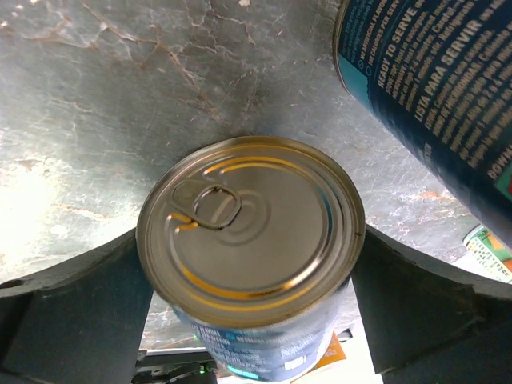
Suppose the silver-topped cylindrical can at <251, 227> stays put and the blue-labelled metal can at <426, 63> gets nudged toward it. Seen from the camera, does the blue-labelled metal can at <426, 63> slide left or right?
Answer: left
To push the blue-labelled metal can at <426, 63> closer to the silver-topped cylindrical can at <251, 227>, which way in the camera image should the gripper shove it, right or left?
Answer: left
